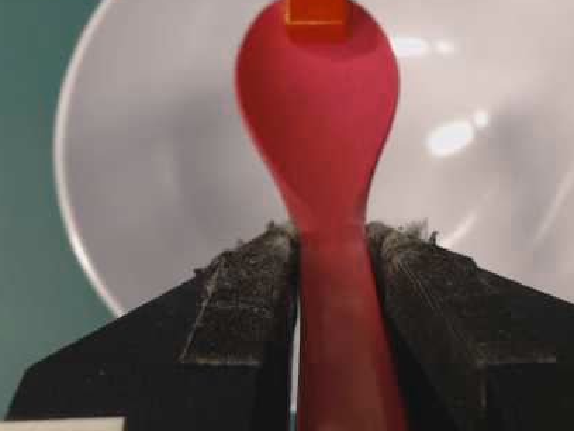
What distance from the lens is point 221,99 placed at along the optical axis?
0.29 metres

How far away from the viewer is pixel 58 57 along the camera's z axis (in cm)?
33.1

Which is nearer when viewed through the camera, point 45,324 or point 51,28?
point 45,324

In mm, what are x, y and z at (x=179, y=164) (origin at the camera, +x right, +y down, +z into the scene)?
(-33, -16, 283)

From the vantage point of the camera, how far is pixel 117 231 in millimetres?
252

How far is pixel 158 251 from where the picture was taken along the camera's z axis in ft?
0.86

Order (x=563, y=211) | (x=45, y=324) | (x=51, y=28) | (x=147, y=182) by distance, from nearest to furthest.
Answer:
1. (x=563, y=211)
2. (x=147, y=182)
3. (x=45, y=324)
4. (x=51, y=28)

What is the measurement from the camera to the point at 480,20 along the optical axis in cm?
27.7

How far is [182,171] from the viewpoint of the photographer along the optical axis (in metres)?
0.28

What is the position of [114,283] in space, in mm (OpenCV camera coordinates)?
(-45, 18, 236)

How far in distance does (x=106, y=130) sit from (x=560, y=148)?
0.421 feet

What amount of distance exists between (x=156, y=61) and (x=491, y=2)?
0.10m

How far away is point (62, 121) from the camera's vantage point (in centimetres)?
25.0

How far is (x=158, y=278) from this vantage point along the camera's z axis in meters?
0.25

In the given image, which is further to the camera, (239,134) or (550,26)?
(239,134)

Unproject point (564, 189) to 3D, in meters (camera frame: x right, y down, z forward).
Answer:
(0.076, -0.007, 0.249)

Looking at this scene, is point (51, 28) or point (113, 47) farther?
point (51, 28)

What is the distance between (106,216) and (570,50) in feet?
0.45

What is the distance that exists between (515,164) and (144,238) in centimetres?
11.1

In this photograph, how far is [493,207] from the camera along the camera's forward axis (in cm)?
27.4

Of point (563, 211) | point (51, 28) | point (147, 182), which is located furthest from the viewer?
point (51, 28)

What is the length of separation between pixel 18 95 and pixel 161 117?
0.249 ft
